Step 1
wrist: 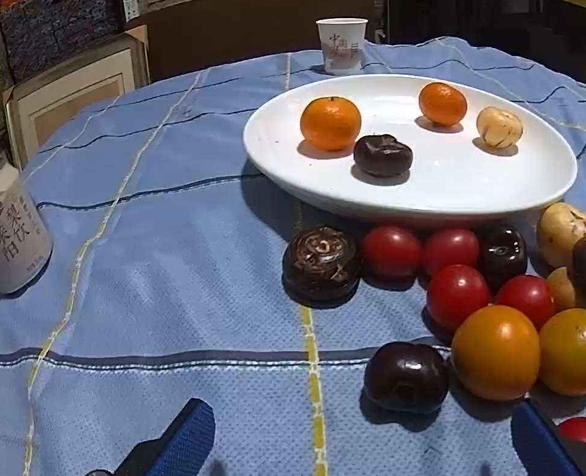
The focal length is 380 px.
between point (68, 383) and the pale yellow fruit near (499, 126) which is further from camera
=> The pale yellow fruit near (499, 126)
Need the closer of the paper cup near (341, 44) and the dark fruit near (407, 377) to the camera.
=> The dark fruit
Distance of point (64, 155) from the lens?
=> ~41.4 centimeters
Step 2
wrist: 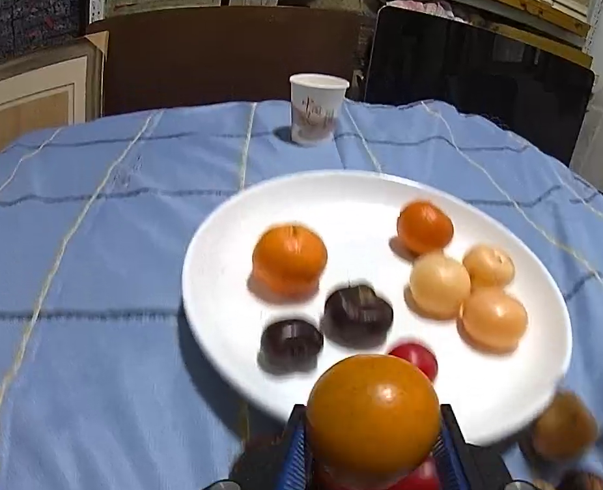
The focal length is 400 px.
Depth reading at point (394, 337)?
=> ~23.8 centimeters
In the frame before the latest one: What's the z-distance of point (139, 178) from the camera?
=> ~32.6 centimeters
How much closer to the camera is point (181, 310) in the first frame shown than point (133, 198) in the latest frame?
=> 17.9 centimeters
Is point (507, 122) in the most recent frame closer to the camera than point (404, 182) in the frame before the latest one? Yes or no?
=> No
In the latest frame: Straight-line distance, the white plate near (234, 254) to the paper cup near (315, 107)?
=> ~26.0 centimeters
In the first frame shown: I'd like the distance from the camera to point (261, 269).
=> ~21.0 centimeters
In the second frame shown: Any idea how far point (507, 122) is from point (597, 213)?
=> ~112.3 centimeters
